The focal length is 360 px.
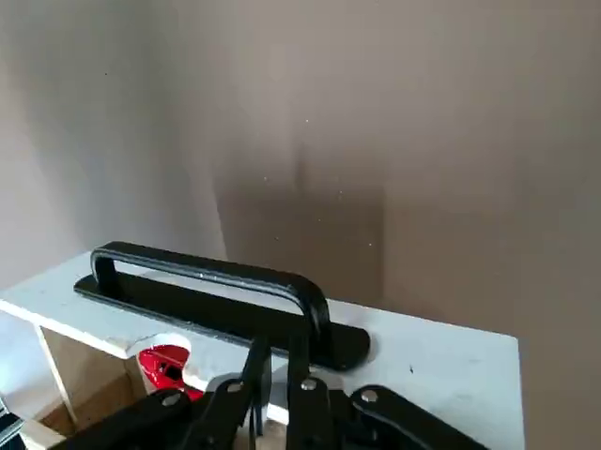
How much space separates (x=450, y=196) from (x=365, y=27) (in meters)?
0.137

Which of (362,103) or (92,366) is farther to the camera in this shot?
(92,366)

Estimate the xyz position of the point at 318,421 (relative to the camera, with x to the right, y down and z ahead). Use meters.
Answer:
(0.004, 0.046, 0.086)

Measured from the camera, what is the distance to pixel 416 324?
7.47 inches

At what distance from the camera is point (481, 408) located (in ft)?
0.470

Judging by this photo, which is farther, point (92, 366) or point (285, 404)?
point (92, 366)

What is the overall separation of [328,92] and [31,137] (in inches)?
17.50

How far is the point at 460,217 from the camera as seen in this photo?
10.88 inches

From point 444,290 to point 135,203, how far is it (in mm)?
363

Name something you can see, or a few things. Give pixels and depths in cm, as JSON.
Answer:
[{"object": "black handle", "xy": [211, 271], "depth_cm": 18.5}]

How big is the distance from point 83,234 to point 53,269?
11.47 inches

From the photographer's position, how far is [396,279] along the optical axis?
1.057 ft

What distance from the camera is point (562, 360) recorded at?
0.283m

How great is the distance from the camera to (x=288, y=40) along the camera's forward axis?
0.283 m

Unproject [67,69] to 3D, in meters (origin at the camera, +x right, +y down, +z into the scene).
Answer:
(-0.267, -0.179, 0.411)

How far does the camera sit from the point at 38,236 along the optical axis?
598 mm

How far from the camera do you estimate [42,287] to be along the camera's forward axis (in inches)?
9.90

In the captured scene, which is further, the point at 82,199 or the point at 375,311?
the point at 82,199
